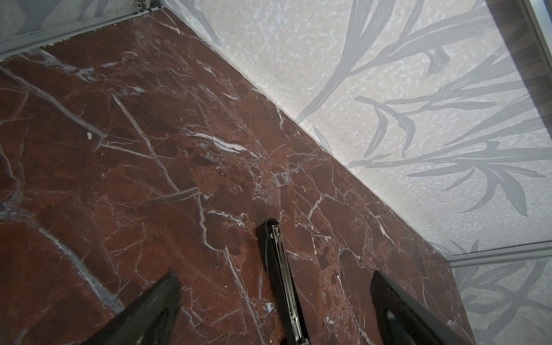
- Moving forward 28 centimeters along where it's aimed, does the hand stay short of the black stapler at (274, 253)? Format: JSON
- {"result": false}
